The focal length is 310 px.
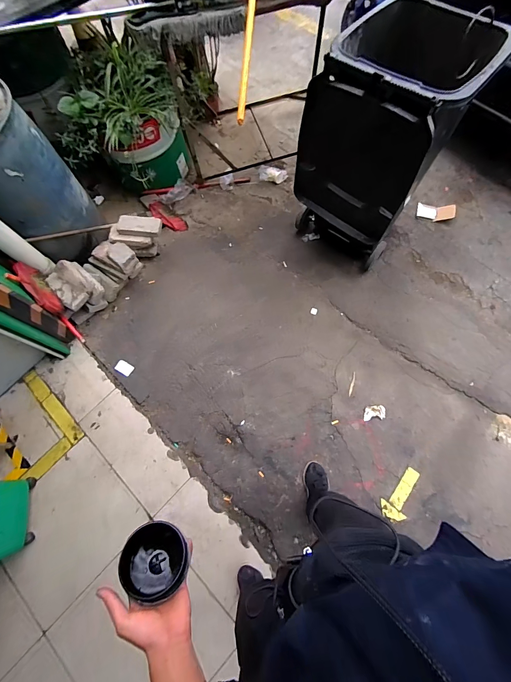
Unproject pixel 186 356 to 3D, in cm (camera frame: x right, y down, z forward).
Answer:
(-39.2, 8.6, 176.0)

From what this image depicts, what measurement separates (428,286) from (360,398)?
90.8 centimetres

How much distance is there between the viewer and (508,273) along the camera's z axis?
6.519ft

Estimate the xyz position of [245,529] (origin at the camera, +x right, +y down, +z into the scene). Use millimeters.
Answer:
(-45, 852, 1402)

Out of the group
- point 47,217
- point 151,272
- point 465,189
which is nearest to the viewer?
point 47,217

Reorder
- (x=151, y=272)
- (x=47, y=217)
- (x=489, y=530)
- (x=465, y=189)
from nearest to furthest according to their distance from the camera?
1. (x=489, y=530)
2. (x=47, y=217)
3. (x=151, y=272)
4. (x=465, y=189)

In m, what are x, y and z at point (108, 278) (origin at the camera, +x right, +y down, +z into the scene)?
(-0.865, -0.367, 1.825)

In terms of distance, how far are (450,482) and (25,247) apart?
2.456m

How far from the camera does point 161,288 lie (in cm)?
194.1

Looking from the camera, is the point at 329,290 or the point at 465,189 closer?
the point at 329,290

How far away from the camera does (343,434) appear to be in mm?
1582

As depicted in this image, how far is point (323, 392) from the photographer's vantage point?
1.683m

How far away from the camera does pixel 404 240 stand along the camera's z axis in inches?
84.10

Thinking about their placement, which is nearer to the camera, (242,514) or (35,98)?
(242,514)

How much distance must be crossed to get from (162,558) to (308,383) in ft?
4.159

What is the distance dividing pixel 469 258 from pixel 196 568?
94.26 inches

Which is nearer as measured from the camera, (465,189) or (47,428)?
(47,428)

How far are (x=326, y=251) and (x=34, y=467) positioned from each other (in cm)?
205.8

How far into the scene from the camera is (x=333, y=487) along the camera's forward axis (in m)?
1.478

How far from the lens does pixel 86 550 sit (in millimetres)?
1387

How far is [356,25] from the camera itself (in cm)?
128.1

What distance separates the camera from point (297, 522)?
1.433 m

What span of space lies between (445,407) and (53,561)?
2013 mm
